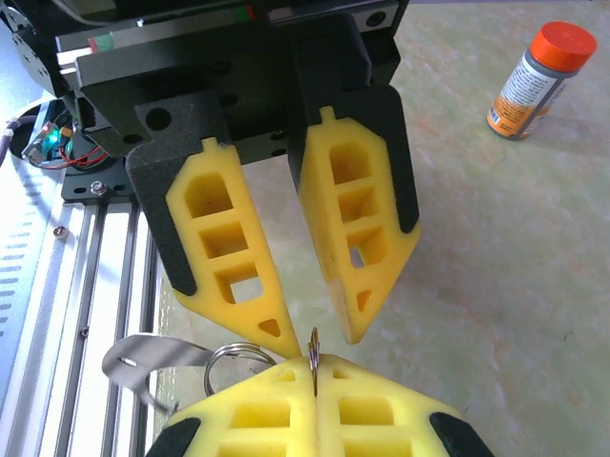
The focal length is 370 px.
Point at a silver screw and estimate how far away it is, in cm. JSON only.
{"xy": [98, 188], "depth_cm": 33.5}
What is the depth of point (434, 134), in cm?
41.6
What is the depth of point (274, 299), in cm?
9.8
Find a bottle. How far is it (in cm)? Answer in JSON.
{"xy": [562, 47], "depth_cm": 32.9}
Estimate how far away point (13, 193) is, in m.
0.346
